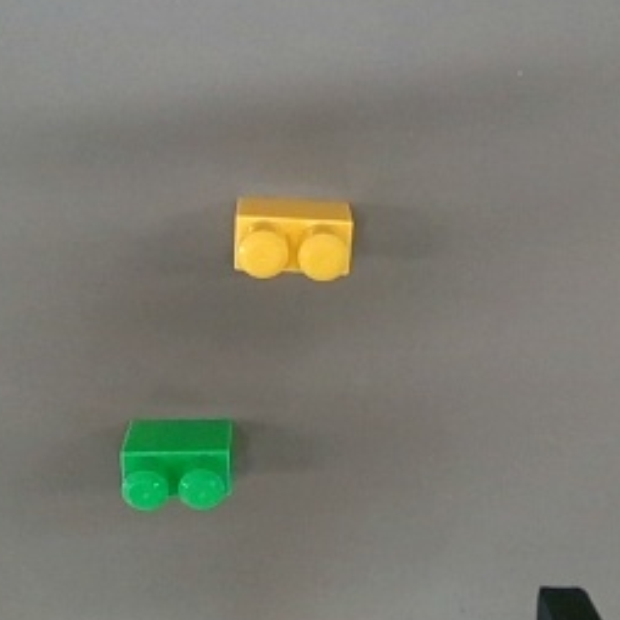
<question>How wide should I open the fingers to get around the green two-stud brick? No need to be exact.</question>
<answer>Roughly 65 mm</answer>
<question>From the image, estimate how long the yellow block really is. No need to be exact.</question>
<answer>Roughly 62 mm</answer>
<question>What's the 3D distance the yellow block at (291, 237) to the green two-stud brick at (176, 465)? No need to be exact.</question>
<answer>Roughly 153 mm</answer>
